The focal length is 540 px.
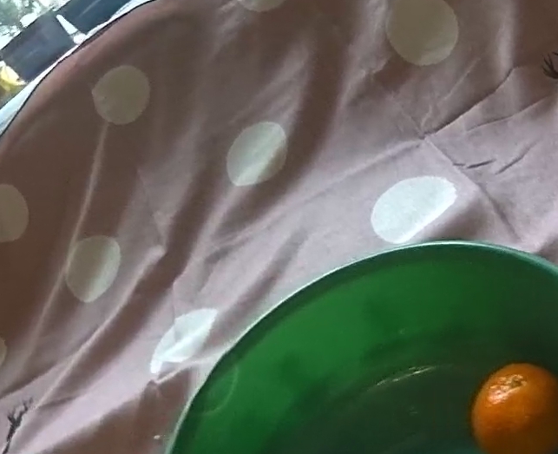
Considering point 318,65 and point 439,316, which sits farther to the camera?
point 318,65

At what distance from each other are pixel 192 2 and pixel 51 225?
0.300 m

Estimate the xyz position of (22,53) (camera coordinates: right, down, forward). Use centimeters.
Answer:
(-60.7, -45.8, 117.7)

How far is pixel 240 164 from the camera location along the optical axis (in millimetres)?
505

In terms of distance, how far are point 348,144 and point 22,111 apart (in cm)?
38.0

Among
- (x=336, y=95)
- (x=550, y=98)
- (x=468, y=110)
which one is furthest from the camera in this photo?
(x=336, y=95)

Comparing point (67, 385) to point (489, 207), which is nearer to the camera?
point (489, 207)

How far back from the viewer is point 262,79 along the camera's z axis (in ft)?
1.720

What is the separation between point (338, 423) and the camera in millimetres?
271

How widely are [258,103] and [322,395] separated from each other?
1.066 feet

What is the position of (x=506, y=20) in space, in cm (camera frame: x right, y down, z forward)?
(19.8, -18.4, 41.0)

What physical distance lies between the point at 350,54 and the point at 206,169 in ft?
0.586

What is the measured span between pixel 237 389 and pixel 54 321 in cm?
32.6

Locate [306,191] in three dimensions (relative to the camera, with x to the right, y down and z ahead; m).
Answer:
(0.024, -0.031, 0.462)

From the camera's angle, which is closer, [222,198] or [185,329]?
[185,329]

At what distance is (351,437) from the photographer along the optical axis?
0.867 ft

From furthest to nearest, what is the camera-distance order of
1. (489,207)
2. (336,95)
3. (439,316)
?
(336,95) > (489,207) > (439,316)

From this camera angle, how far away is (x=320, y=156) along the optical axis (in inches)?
18.83

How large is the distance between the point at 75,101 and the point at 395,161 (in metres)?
0.357

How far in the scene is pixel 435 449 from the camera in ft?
0.790

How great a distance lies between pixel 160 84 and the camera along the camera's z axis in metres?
0.556

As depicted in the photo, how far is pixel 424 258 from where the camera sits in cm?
24.2

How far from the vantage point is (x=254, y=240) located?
17.75 inches
